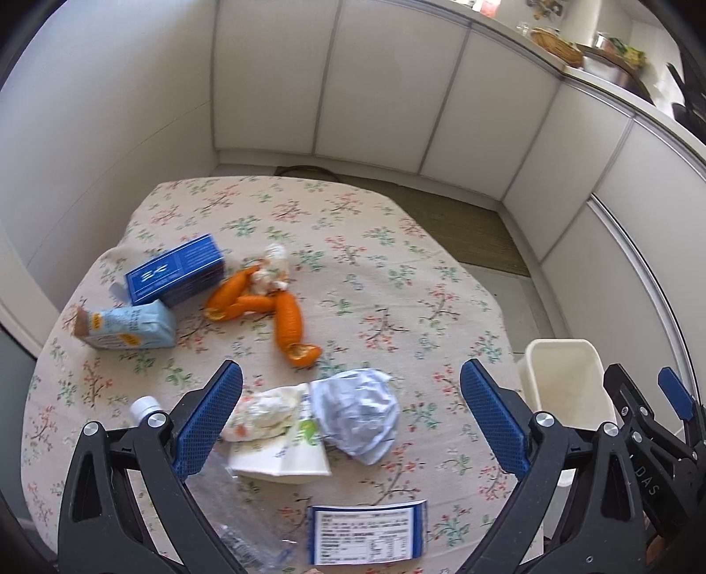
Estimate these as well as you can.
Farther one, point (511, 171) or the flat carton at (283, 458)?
point (511, 171)
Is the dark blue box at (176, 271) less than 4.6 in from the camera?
No
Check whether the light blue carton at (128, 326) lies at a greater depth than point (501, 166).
No
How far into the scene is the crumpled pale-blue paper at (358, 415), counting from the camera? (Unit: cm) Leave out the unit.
18.2
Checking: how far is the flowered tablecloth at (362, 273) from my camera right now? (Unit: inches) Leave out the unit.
13.2
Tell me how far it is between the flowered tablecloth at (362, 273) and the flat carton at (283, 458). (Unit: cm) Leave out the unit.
23.2
